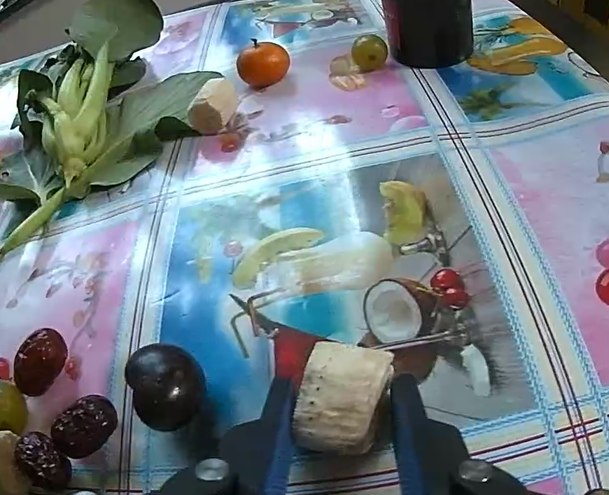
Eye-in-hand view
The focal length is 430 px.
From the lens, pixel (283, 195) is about 0.18 m away.
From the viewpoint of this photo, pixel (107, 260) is 0.19 m away.
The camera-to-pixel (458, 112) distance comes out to 0.20 m.
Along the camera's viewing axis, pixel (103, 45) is 0.27 m out.
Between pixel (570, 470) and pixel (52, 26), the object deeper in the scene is pixel (52, 26).
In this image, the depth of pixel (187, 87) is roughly 0.28 m.
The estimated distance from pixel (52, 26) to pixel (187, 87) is 0.99 m.
